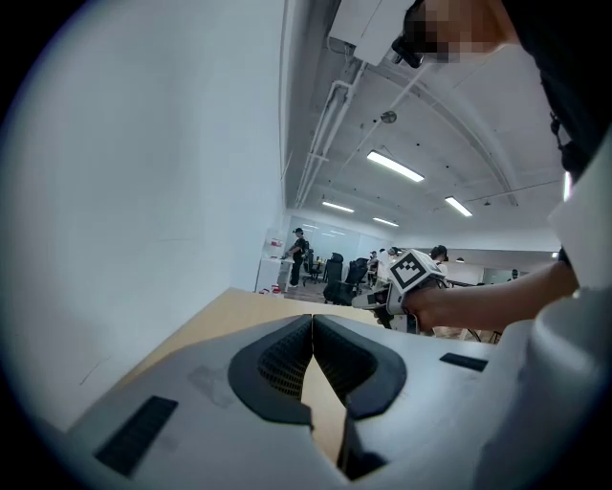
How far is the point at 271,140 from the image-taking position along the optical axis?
0.985 meters

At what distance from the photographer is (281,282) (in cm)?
376.5

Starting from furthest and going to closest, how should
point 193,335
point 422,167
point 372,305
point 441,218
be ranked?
point 441,218
point 422,167
point 193,335
point 372,305

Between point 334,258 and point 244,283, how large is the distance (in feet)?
5.297

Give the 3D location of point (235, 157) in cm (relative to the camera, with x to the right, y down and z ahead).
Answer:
(-32.7, -39.7, 55.8)

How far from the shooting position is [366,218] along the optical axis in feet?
16.673

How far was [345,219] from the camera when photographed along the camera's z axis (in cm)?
504.7

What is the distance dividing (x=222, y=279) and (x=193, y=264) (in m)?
0.330

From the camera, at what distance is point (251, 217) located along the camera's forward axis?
3.647 feet

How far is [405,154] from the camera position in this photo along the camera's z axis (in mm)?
2436

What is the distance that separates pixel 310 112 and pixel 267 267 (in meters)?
2.706

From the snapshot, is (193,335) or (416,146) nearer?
(193,335)

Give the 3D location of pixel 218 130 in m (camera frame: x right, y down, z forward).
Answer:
(-0.298, -0.381, 0.361)

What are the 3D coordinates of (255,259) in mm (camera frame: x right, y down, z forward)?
(-620, 182, 1660)

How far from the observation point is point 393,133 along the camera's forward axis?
2.035m

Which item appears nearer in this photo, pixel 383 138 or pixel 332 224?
pixel 383 138

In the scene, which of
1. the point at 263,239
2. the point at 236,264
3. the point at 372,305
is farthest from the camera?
the point at 263,239

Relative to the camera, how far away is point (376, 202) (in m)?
4.877

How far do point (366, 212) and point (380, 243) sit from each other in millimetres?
1251

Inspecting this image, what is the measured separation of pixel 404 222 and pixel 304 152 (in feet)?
14.672

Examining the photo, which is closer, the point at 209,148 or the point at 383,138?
the point at 209,148

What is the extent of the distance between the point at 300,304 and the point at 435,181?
4347 mm

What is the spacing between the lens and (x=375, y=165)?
3.130 meters
